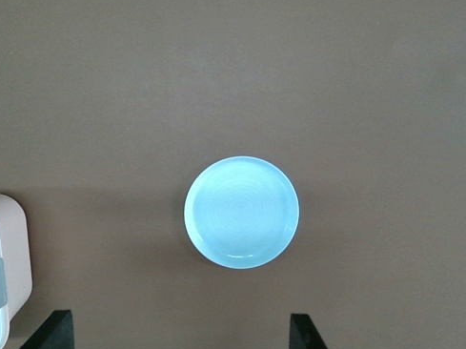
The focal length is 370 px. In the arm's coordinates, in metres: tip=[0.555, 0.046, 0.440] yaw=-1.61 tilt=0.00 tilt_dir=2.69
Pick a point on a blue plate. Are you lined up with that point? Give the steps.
Blue plate: at (241, 212)
Going straight down, the gripper lands at: (200, 192)
Offset right in the picture ≈ 0.066 m
Offset up in the picture ≈ -0.034 m
Picture right, in the arm's axes = (cos(yaw), sin(yaw)) = (cos(-1.61), sin(-1.61)) = (-0.039, -0.999)
Picture up, in the arm's axes = (-sin(yaw), cos(yaw)) = (0.999, -0.039)
Move = offset right × picture right + offset up × picture up = 0.066 × (-0.039, -0.999) + (-0.034) × (0.999, -0.039) = (-0.037, -0.065) m
New position = tip + move = (0.555, 0.046) + (-0.037, -0.065) = (0.518, -0.019) m
Length of the move = √((-0.037)² + (-0.065)²) = 0.075 m
Lined up (within 0.02 m)? 0.075 ≥ 0.02, so no
